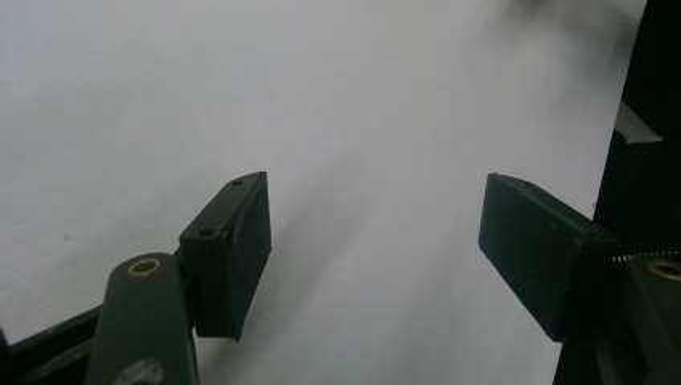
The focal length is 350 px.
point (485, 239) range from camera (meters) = 0.109
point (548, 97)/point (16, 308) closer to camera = point (16, 308)
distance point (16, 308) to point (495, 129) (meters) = 0.229
